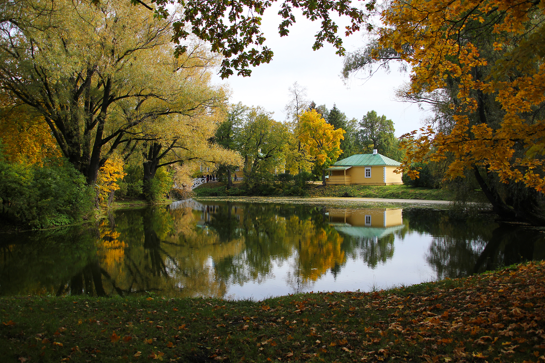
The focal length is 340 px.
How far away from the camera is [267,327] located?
4.90 meters

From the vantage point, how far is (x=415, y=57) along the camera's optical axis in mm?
6052

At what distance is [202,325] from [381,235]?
37.4 ft

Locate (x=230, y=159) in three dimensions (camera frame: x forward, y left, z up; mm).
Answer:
(30559, 3830, 2000)

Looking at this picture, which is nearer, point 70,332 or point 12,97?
point 70,332

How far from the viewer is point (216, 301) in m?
6.52

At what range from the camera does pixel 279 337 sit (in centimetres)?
454

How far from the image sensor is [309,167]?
40440mm

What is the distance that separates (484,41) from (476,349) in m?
11.9

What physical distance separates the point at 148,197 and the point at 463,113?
26046 mm

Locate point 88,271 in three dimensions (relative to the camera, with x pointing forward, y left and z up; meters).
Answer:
(9.31, 5.05, -2.47)

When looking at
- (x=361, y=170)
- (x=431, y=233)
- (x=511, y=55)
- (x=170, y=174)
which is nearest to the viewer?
(x=511, y=55)

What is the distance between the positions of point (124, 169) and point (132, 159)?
4.90 m

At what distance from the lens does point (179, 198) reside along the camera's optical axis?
39785 mm

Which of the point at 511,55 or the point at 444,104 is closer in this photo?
the point at 511,55

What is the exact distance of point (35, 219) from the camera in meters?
14.6

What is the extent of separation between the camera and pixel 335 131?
136ft

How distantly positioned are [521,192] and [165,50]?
19.7 meters

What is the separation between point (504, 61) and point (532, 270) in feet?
16.3

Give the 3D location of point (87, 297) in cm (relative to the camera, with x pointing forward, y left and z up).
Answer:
(640, 351, -219)

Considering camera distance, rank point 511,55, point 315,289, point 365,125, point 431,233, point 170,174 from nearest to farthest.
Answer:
point 511,55 < point 315,289 < point 431,233 < point 170,174 < point 365,125

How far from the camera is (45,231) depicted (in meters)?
14.7

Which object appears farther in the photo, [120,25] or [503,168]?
[120,25]
